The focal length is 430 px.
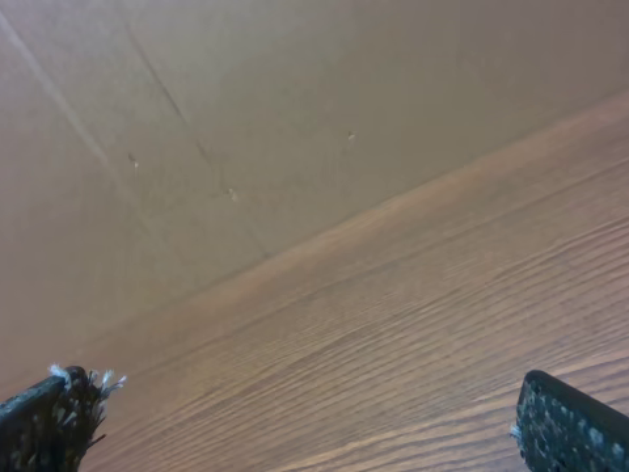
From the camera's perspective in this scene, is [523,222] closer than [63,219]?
Yes

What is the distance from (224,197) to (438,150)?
0.316m

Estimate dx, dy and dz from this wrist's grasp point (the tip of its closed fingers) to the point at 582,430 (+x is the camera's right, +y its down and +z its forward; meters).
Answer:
(0.047, -0.001, -0.022)

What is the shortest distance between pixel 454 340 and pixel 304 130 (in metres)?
0.361

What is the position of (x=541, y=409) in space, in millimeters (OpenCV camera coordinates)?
(46, 35, 86)

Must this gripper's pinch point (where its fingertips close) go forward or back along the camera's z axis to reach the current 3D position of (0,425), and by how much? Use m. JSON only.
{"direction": "back", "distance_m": 0.029}

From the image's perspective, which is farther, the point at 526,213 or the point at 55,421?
the point at 526,213

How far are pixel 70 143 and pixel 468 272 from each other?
562 millimetres

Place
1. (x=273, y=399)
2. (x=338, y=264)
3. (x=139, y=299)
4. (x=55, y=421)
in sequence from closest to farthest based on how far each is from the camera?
(x=55, y=421) < (x=273, y=399) < (x=338, y=264) < (x=139, y=299)

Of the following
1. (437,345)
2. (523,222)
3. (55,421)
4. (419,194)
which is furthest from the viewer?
(419,194)

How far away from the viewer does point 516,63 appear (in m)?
0.548

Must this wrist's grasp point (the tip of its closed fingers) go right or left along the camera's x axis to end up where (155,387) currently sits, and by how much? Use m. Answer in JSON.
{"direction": "left", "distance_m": 0.191}

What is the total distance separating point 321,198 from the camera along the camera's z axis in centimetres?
63.0

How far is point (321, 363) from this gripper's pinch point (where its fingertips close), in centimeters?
31.3

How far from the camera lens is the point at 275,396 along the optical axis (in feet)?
1.276

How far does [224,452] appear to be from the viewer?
14.25 inches

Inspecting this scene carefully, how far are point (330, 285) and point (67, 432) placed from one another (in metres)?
0.433

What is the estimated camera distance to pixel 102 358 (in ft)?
2.174

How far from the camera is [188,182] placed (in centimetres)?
62.5

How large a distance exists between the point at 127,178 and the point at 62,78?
0.511 feet

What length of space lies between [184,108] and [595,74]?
549mm

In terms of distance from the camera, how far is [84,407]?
8.7cm

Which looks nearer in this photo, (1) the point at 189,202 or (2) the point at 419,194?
(2) the point at 419,194

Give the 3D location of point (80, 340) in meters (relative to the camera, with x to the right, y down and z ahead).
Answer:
(-0.415, 0.185, 0.749)

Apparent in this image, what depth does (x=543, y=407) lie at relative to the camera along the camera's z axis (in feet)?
0.281

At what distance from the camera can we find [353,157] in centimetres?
60.4

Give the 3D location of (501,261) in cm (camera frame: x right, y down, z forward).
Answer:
(17.2, 2.4, 39.2)
